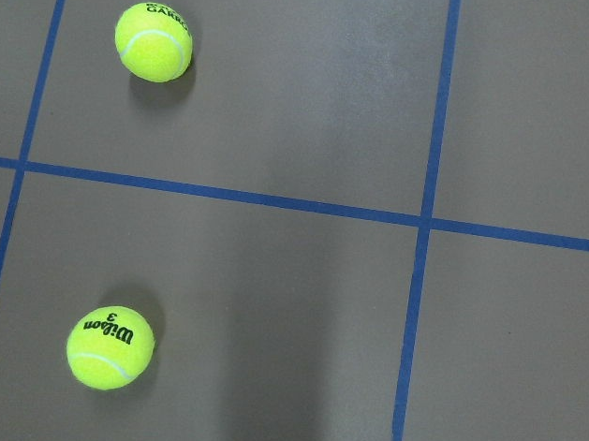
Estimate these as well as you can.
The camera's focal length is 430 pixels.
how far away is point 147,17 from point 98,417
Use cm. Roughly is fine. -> They're about 37 centimetres apart.
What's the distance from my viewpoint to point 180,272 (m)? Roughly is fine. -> Its depth is about 0.41 metres.
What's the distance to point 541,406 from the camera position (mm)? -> The camera is 366 millimetres from point 541,406.
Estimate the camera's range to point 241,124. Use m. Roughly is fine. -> Roughly 0.42 metres.
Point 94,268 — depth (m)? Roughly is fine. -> Roughly 0.42 metres from the viewpoint.
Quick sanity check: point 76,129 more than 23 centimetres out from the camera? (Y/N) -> Y.
